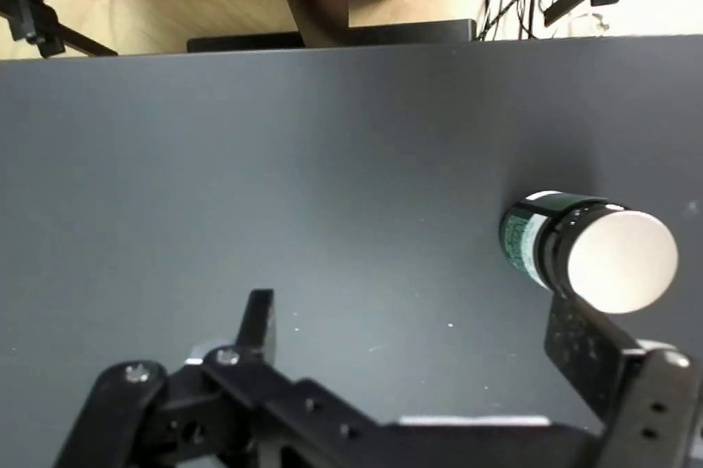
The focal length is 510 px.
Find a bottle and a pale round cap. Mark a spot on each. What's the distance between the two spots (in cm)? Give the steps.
Bottle: pixel (589, 246), depth ~ 26.7 cm
Pale round cap: pixel (623, 253), depth ~ 26.6 cm
Difference across the image ~ 1.8 cm
Depth difference = 26.7 - 26.6 = 0.1 cm
Distance = sqrt(difference across the image**2 + depth difference**2) = sqrt(1.8**2 + 0.1**2) = 1.8 cm
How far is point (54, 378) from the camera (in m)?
0.431
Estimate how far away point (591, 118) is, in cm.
36.9
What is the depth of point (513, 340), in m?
0.401
